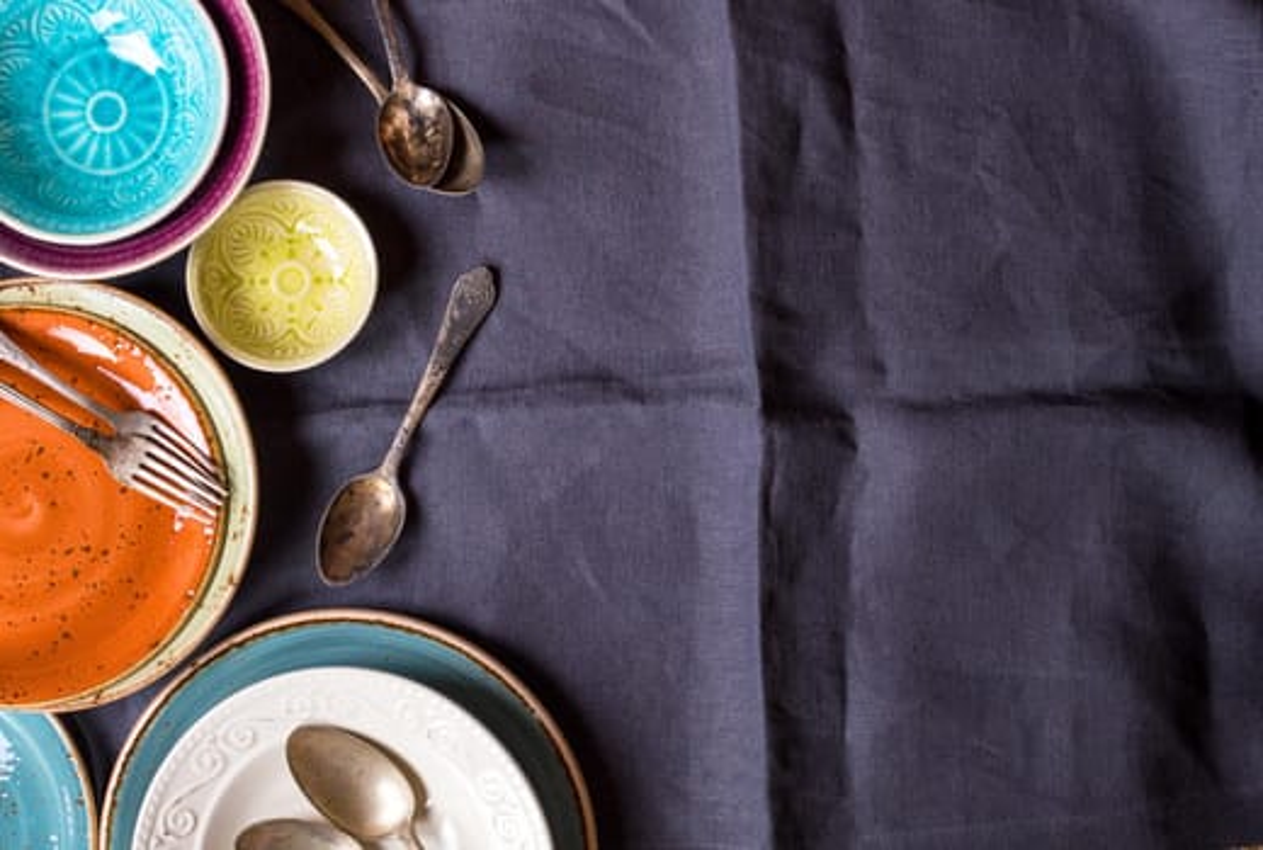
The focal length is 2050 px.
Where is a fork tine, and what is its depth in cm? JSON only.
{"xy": [185, 469], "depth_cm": 88.6}
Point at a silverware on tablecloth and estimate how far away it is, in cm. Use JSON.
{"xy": [380, 489], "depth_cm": 90.7}
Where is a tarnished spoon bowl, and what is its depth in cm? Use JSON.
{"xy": [416, 132], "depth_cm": 90.0}
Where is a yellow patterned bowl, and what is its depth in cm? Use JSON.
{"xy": [282, 278], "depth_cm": 91.2}
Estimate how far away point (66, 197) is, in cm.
89.6
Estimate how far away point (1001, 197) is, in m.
0.91
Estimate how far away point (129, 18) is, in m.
0.89
